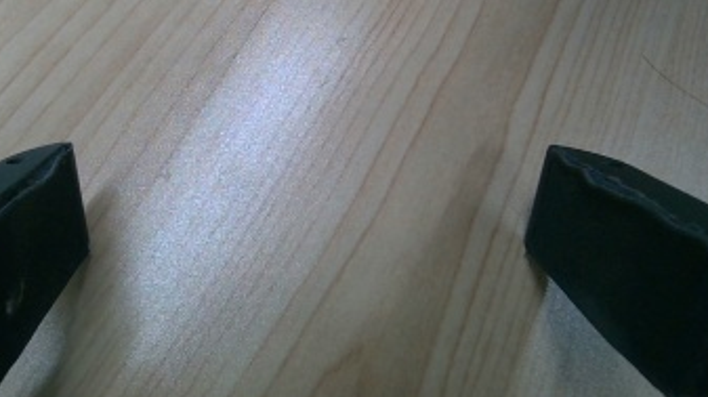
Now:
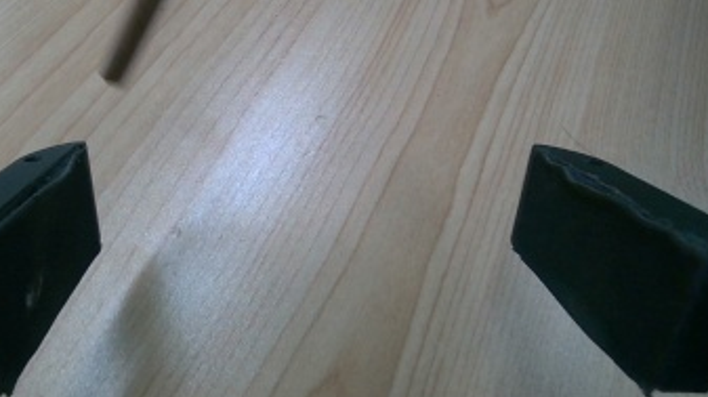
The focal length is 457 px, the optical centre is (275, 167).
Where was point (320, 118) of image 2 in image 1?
[342, 41]
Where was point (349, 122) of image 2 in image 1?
[379, 47]
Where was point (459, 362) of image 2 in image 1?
[511, 338]
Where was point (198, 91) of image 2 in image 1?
[194, 7]
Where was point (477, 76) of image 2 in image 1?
out of view
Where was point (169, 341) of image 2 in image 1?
[153, 305]
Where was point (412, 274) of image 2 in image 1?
[455, 230]
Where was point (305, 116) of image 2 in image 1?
[324, 38]
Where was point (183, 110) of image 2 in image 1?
[176, 29]
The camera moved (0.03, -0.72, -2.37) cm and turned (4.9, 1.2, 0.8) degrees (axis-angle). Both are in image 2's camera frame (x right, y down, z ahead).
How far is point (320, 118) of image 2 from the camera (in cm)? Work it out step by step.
Match in image 1: (342, 41)
Lens distortion: small
Without the rotation = (342, 41) rotated by (-4.9, -1.2, -0.8) degrees = (330, 82)
Disparity in y = 82 - 118 = -36 px
Pixels from centre = 82 - 167 = -85 px
Depth = (focal length × move down - pixels from centre × move ahead) / disparity = (457 × (-0.72) - (-85) × (-2.37)) / (-36) = (-329.04 - 201.45) / (-36) = -530.49 / (-36) = 14.7 cm
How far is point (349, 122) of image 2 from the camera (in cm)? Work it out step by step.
Match in image 1: (379, 47)
Lens distortion: small
Without the rotation = (379, 47) rotated by (-4.9, -1.2, -0.8) degrees = (366, 87)
Disparity in y = 87 - 122 = -35 px
Pixels from centre = 87 - 167 = -80 px
Depth = (focal length × move down - pixels from centre × move ahead) / disparity = (457 × (-0.72) - (-80) × (-2.37)) / (-35) = (-329.04 - 189.6) / (-35) = -518.64 / (-35) = 14.8 cm
